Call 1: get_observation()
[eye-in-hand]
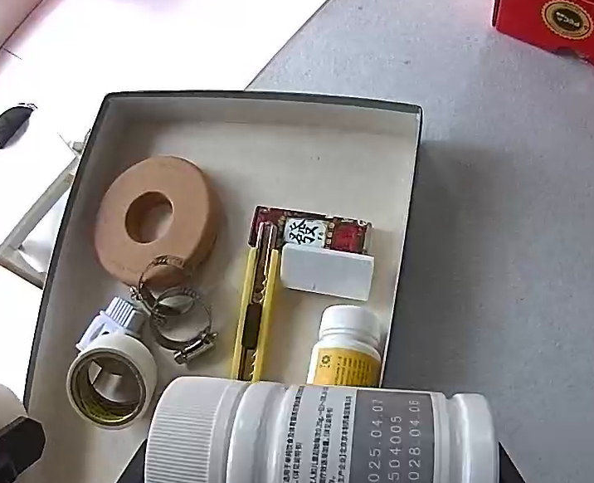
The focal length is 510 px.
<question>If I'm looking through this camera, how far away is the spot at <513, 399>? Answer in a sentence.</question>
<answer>The depth of the spot at <513, 399> is 0.252m.</answer>
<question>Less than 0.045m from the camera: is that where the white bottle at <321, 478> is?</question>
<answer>no</answer>
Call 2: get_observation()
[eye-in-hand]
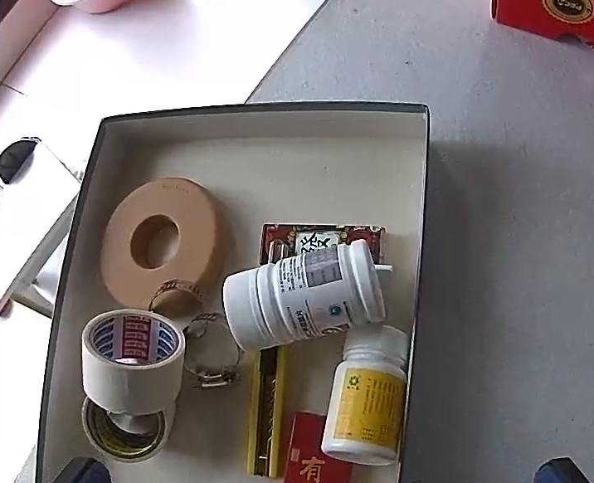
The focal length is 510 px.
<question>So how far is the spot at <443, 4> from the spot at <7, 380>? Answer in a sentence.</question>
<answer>From the spot at <443, 4> to the spot at <7, 380> it is 1.065m.</answer>
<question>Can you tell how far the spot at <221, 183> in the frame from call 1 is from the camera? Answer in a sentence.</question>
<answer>The range from the camera to the spot at <221, 183> in the frame from call 1 is 0.316m.</answer>
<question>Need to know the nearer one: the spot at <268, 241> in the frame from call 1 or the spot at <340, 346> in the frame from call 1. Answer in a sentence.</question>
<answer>The nearer to the camera, of the spot at <268, 241> in the frame from call 1 and the spot at <340, 346> in the frame from call 1, is the spot at <340, 346> in the frame from call 1.</answer>
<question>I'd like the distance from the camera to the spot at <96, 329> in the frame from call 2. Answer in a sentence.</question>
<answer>From the lens, the spot at <96, 329> in the frame from call 2 is about 0.242m away.</answer>
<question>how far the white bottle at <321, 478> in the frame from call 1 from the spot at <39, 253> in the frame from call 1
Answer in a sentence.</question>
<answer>The real-world distance between the white bottle at <321, 478> in the frame from call 1 and the spot at <39, 253> in the frame from call 1 is approximately 1.062m.</answer>
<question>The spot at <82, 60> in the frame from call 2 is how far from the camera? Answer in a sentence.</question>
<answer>The z-distance from the camera to the spot at <82, 60> in the frame from call 2 is 1.180m.</answer>
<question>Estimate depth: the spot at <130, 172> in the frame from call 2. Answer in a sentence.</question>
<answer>Seen from the camera, the spot at <130, 172> in the frame from call 2 lies at a depth of 0.330m.</answer>
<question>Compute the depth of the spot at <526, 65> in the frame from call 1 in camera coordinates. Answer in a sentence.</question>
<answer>The camera is separated from the spot at <526, 65> in the frame from call 1 by 0.310m.</answer>
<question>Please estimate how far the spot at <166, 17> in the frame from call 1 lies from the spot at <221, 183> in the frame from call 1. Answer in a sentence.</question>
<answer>distance from the spot at <166, 17> in the frame from call 1 to the spot at <221, 183> in the frame from call 1 is roughly 0.968m</answer>
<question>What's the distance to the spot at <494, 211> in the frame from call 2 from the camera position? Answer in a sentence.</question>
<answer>From the lens, the spot at <494, 211> in the frame from call 2 is about 0.271m away.</answer>
